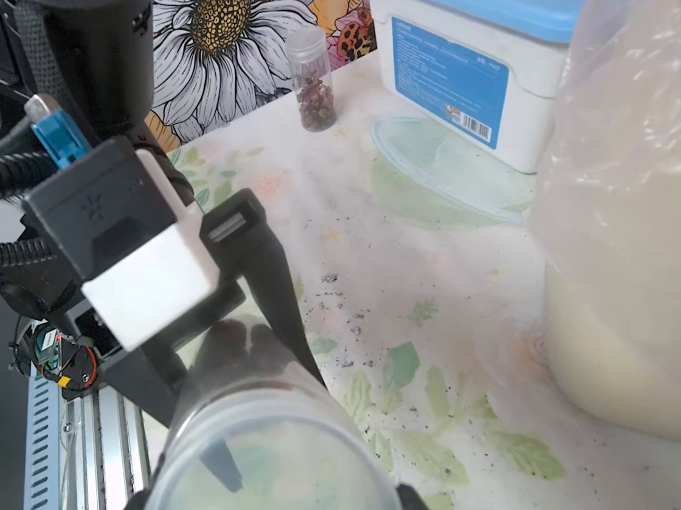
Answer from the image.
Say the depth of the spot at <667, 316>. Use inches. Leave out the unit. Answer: 7.9
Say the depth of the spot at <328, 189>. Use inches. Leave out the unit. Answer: 21.6
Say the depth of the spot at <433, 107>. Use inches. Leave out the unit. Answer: 22.7
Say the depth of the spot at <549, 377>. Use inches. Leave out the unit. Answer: 15.1
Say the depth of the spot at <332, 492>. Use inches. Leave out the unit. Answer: 3.2
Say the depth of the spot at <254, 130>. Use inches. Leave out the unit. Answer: 25.5
